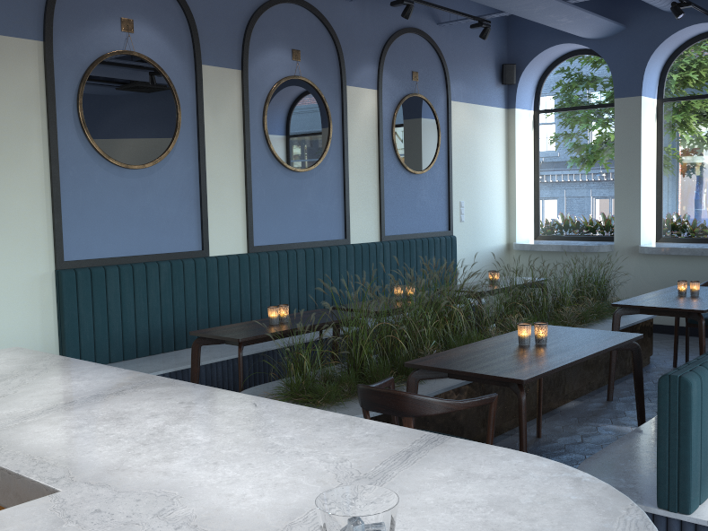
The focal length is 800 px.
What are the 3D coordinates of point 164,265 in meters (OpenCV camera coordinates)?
(-1.43, 0.00, 6.09)

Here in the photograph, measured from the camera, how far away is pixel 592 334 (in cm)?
472

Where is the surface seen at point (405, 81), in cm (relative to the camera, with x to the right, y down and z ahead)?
(54, -194, 835)

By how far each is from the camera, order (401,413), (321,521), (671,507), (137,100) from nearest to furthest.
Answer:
(321,521)
(671,507)
(401,413)
(137,100)

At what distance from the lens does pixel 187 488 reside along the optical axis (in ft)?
4.58

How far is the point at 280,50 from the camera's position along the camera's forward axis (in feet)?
23.0

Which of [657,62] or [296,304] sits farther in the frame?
[657,62]

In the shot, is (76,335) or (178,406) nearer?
(178,406)

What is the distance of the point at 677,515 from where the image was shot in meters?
2.80

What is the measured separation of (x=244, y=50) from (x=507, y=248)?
473 centimetres

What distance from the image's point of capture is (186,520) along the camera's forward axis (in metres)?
1.26

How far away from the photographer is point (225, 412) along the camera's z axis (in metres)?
1.89

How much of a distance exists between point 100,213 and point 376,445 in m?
4.61

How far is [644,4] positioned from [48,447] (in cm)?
869

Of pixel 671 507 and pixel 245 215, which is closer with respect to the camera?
pixel 671 507

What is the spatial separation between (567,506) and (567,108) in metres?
9.29

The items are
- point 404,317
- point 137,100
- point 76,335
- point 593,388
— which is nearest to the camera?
point 404,317

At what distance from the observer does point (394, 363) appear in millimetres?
4897

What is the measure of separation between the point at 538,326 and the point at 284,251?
3.12 meters

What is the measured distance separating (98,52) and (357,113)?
2799 millimetres

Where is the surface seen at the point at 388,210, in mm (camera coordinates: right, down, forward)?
(354, -571, 8215)

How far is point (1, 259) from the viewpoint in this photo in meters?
5.23

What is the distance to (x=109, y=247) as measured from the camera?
5.82 metres
